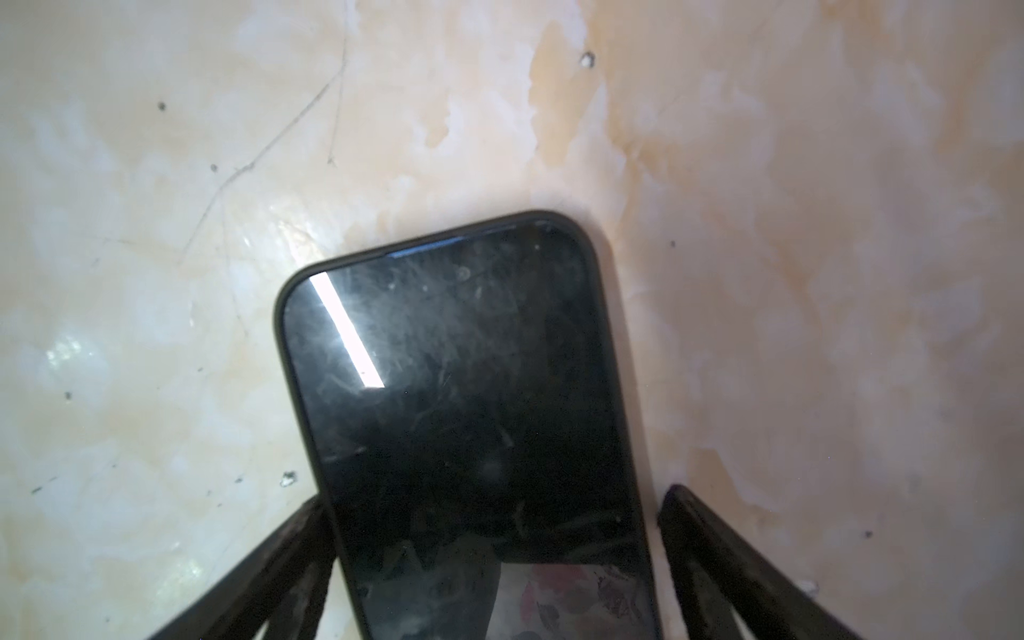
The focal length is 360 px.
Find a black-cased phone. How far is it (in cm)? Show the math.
Position in the image: (446, 336)
Opposite edges: (316, 476), (624, 420)
Size in the image = sqrt((624 - 316)**2 + (476 - 420)**2) = 313 px
True size ~ 7.6 cm
Distance from the camera = focal length * true size / size in the image = 360 * 7.6 / 313 = 8.7 cm
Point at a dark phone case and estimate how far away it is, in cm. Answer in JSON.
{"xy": [552, 218], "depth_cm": 8.2}
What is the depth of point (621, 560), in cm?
9.2
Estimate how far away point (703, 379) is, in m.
0.093
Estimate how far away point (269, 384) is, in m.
0.093
